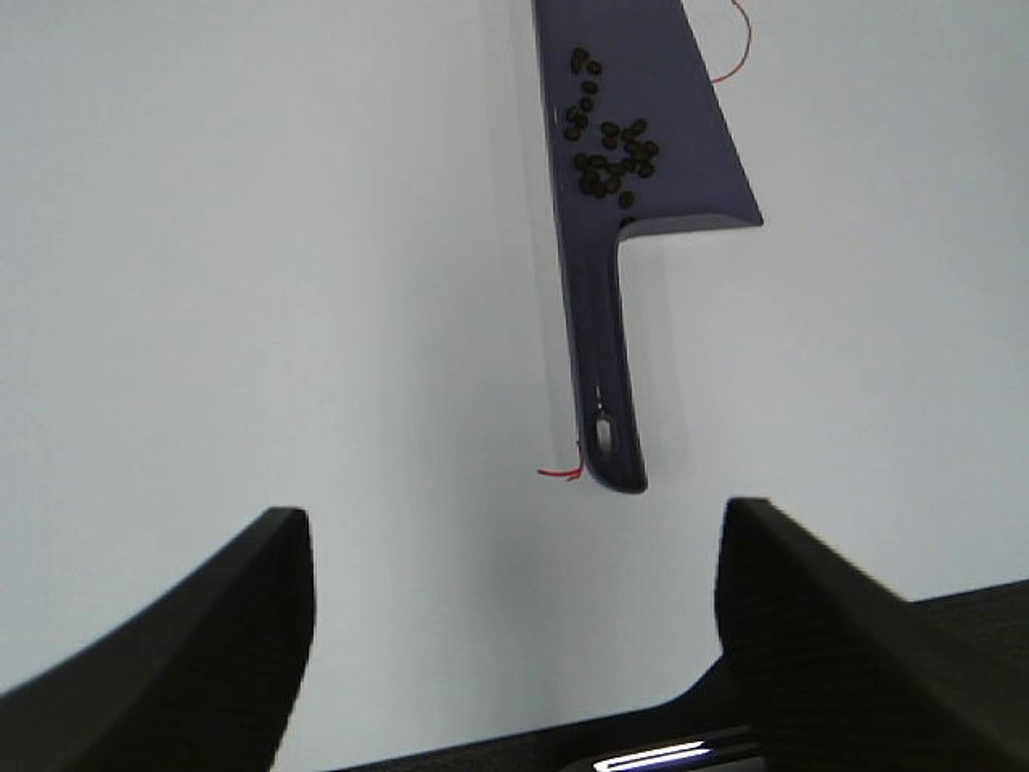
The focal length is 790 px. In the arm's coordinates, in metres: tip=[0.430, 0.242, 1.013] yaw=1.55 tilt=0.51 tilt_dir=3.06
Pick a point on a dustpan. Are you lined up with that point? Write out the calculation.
Dustpan: pixel (603, 346)
Where the gripper would land: (479, 494)
Offset right in the image ~ 0.064 m
Offset up in the image ~ 0.078 m
Image right, in the arm's axes = (cos(yaw), sin(yaw)) = (cos(1.55), sin(1.55)) = (0.021, 1.000)
Image up, in the arm's axes = (-sin(yaw), cos(yaw)) = (-1.000, 0.021)
Move = offset right * image right + offset up * image up = 0.064 * (0.021, 1.000) + 0.078 * (-1.000, 0.021) = (-0.077, 0.066) m
Target = tip + move = (0.430, 0.242) + (-0.077, 0.066) = (0.353, 0.308) m
Distance to move = sqrt((-0.077)**2 + 0.066**2) = 0.101 m
Lined up (within 0.02 m)? 0.101 >= 0.02, so no
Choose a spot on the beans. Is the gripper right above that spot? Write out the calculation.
Beans: pixel (611, 145)
Where the gripper would land: (479, 494)
Offset right in the image ~ 0.071 m
Offset up in the image ~ 0.193 m
Image right, in the arm's axes = (cos(yaw), sin(yaw)) = (cos(1.55), sin(1.55)) = (0.021, 1.000)
Image up, in the arm's axes = (-sin(yaw), cos(yaw)) = (-1.000, 0.021)
Move = offset right * image right + offset up * image up = 0.071 * (0.021, 1.000) + 0.193 * (-1.000, 0.021) = (-0.192, 0.075) m
Target = tip + move = (0.430, 0.242) + (-0.192, 0.075) = (0.238, 0.317) m
Distance to move = sqrt((-0.192)**2 + 0.075**2) = 0.206 m
Lined up (within 0.02 m)? 0.206 >= 0.02, so no
